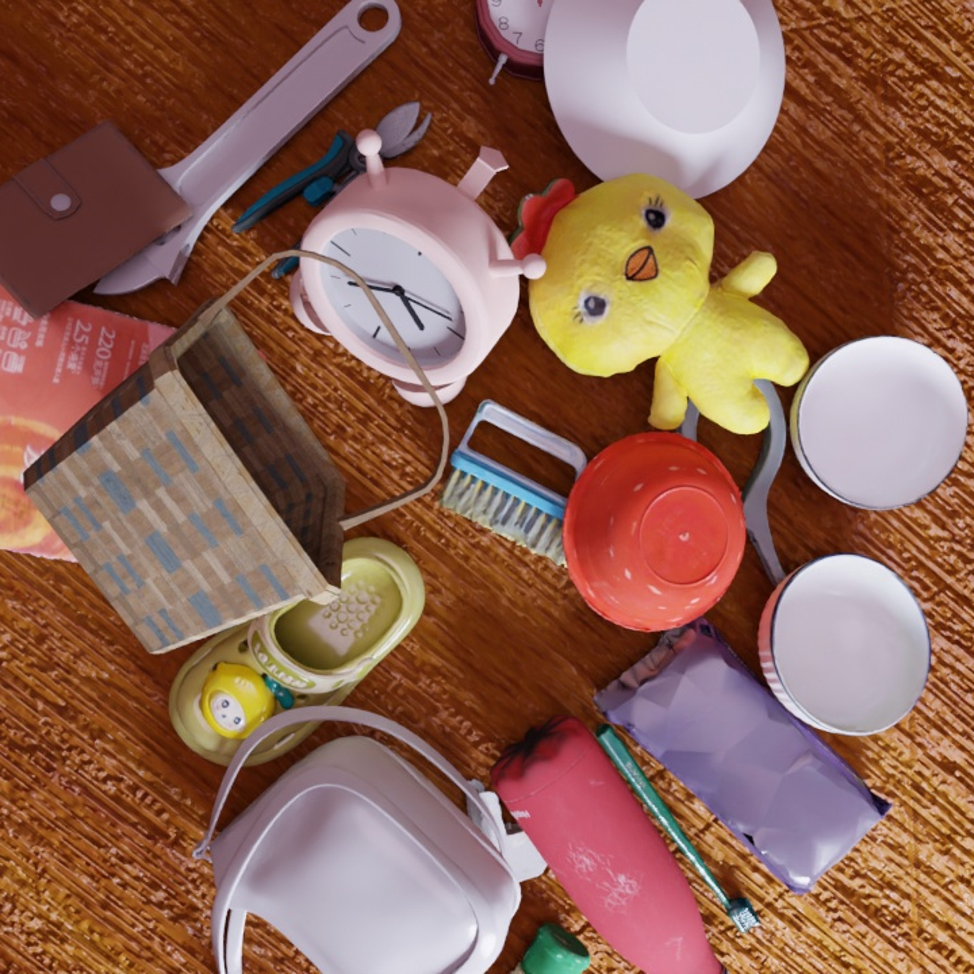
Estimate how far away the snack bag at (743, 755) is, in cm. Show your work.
Edge pixels: (643, 657), (843, 857)
Actual size parallel to the image plane ≈ 19.1 cm
Size in pixels = sqrt((843 - 643)^2 + (857 - 657)^2) = 283 px
Focal length ≈ 1240 px
Depth = focal length * actual size / size in pixels = 1240 * 19.1 / 283 = 83.7 cm
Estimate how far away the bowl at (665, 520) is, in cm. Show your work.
Edge pixels: (653, 432), (653, 632)
Actual size parallel to the image plane ≈ 12.7 cm
Size in pixels = 632 - 432 = 200 px
Depth = focal length * actual size / size in pixels = 1240 * 12.7 / 200 = 78.7 cm
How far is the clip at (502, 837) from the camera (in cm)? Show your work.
Edge pixels: (469, 781), (535, 878)
Actual size parallel to the image plane ≈ 8.0 cm
Size in pixels = sqrt((535 - 469)^2 + (878 - 781)^2) = 117 px
Depth = focal length * actual size / size in pixels = 1240 * 8.0 / 117 = 84.8 cm
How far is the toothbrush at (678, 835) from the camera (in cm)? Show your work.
Edge pixels: (599, 726), (754, 929)
Actual size parallel to the image plane ≈ 17.3 cm
Size in pixels = sqrt((754 - 599)^2 + (929 - 726)^2) = 255 px
Depth = focal length * actual size / size in pixels = 1240 * 17.3 / 255 = 84.1 cm
